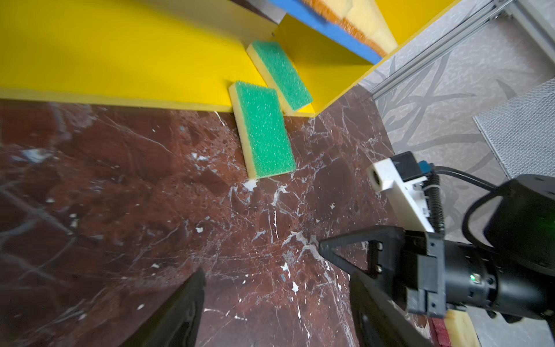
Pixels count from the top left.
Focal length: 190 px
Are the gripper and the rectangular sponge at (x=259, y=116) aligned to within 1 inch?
No.
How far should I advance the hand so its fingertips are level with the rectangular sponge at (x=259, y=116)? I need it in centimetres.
19.4 centimetres.
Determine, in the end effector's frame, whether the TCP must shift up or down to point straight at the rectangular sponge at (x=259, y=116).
Up.
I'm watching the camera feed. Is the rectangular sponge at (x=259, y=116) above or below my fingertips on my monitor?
Above.
